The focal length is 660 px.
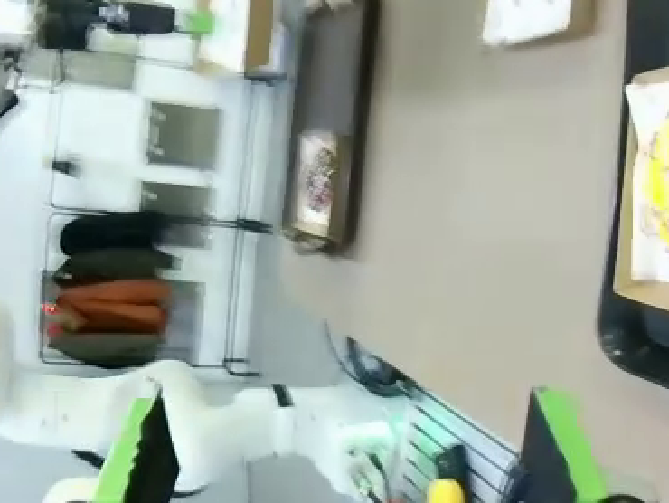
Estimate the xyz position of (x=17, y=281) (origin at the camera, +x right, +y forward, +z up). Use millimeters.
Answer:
(-2052, 3910, -206)

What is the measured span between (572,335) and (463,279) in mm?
165

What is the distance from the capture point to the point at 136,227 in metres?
4.025

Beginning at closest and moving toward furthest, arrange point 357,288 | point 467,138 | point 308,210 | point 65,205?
point 467,138
point 357,288
point 308,210
point 65,205

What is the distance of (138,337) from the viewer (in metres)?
3.982

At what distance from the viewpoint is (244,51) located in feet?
1.874

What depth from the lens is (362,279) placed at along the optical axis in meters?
0.860

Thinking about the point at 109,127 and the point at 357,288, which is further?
the point at 109,127

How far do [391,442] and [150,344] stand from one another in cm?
333.0

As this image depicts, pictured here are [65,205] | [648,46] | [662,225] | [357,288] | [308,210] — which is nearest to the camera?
[662,225]

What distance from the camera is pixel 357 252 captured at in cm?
88.1

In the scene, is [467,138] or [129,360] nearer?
[467,138]

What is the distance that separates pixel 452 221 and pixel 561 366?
214 mm

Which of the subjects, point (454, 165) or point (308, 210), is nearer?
point (454, 165)

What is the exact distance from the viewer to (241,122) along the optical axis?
4400 millimetres

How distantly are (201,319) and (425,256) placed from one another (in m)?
3.872

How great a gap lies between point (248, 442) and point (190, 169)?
3.538 metres

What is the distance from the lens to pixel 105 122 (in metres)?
4.037

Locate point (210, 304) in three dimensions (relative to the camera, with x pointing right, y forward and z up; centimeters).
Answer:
(-84.7, 443.4, -36.8)

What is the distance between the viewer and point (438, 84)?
2.301 feet

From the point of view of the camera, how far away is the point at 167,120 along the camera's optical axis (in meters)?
4.216

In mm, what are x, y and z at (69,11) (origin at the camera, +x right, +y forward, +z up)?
(-266, 590, 238)

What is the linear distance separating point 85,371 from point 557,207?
4041 mm
